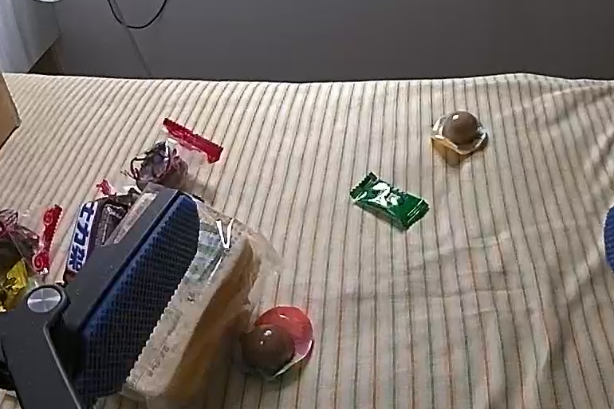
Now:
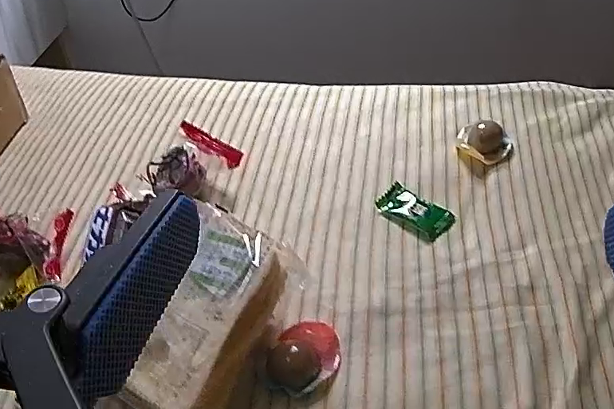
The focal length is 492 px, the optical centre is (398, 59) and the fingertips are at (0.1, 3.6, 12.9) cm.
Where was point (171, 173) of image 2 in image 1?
[153, 168]
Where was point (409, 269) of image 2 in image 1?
[382, 256]
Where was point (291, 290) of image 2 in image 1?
[265, 276]
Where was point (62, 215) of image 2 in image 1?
[51, 211]
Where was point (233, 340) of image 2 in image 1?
[207, 321]
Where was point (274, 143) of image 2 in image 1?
[254, 138]
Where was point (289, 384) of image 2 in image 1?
[264, 367]
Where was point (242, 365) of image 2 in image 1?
[215, 347]
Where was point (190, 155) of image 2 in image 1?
[171, 149]
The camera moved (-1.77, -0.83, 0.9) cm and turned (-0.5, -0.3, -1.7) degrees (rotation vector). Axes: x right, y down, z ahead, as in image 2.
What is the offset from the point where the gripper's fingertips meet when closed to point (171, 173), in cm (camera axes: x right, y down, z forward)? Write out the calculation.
Match in image 1: (153, 168)
Lens distortion: too large to triangulate
Depth ≈ 28.7 cm
Right of the camera ≈ -14.7 cm
Down from the camera ≈ 7.4 cm
Offset = (right, down, depth) − fingertips = (-14.7, 7.4, 28.7) − (0.1, 3.6, 12.9) = (-14.8, 3.8, 15.8) cm
Between the fingers? no
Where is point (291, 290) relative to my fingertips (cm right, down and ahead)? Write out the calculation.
Match in image 1: (265, 276)
Lens distortion: too large to triangulate
Depth ≈ 25.2 cm
Right of the camera ≈ -6.1 cm
Down from the camera ≈ 13.1 cm
Offset = (right, down, depth) − fingertips = (-6.1, 13.1, 25.2) − (0.1, 3.6, 12.9) = (-6.2, 9.5, 12.3) cm
Between the fingers? no
